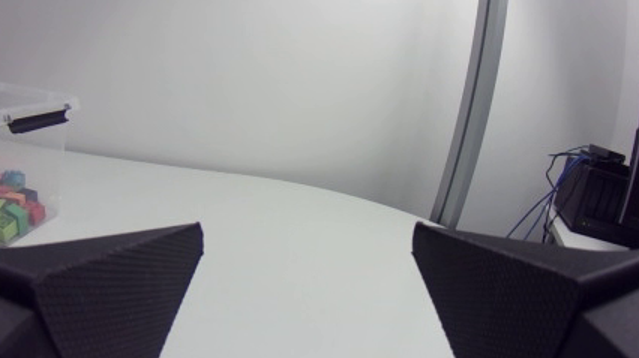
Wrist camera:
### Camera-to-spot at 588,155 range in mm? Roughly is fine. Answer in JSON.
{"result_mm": 811}

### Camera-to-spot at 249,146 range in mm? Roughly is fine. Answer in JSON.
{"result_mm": 800}

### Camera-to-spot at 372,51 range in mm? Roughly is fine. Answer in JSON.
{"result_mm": 806}

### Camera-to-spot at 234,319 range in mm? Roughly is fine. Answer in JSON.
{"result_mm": 331}

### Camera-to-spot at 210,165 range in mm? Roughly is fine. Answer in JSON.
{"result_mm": 788}

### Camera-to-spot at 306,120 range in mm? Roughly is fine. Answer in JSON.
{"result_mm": 819}

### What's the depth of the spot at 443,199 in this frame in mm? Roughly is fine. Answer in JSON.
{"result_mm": 737}

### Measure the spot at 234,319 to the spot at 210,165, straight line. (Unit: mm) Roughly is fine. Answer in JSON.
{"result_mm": 521}

